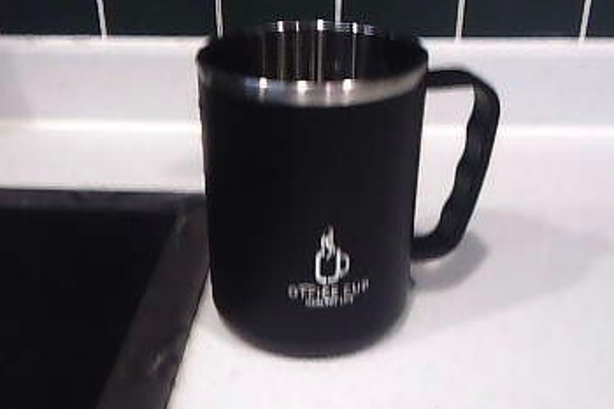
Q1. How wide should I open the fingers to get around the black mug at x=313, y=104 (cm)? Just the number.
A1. 11.4

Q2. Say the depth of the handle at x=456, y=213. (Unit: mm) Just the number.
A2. 335

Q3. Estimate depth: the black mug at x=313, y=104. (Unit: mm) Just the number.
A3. 259

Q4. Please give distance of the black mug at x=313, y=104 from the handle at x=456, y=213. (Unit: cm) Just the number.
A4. 10.3

